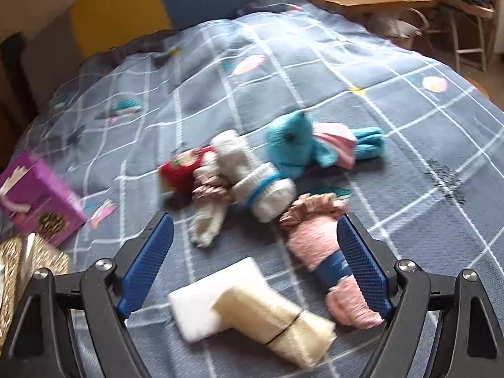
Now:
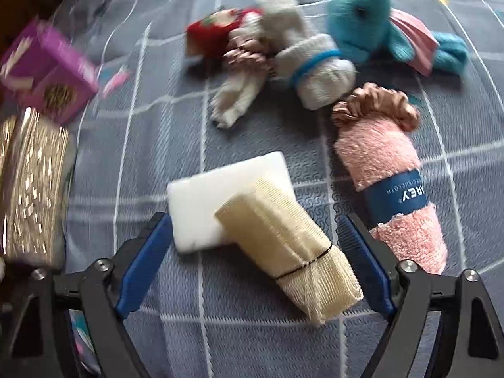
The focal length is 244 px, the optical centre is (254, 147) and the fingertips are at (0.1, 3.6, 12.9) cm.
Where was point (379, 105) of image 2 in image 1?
[313, 208]
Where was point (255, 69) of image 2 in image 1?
[219, 199]
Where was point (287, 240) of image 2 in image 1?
[269, 313]
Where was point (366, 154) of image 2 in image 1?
[310, 245]
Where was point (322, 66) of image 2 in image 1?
[267, 190]
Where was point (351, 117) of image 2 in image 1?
[295, 222]
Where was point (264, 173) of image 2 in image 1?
[241, 274]
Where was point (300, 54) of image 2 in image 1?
[250, 184]
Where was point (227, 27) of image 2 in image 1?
[192, 166]
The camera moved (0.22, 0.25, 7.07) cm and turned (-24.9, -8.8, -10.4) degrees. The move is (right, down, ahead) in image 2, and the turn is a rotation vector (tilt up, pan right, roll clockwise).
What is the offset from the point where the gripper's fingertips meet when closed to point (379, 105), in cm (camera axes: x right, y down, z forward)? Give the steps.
Same point in image 1: (313, 208)
Lens distortion: too large to triangulate
Estimated depth: about 15.0 cm
Right of the camera: about 8.6 cm
Down from the camera: about -2.9 cm
From the fingertips = (right, down, depth) - fingertips = (8.6, -2.9, 15.0) - (0.1, 3.6, 12.9) = (8.5, -6.5, 2.1) cm
Between the fingers? no
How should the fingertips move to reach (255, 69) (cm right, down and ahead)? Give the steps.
Same point in image 1: (219, 199)
Lens distortion: too large to triangulate
Estimated depth: about 20.3 cm
Right of the camera: about 0.1 cm
Down from the camera: about -6.7 cm
From the fingertips = (right, down, depth) - fingertips = (0.1, -6.7, 20.3) - (0.1, 3.6, 12.9) = (0.0, -10.3, 7.4) cm
Between the fingers? no
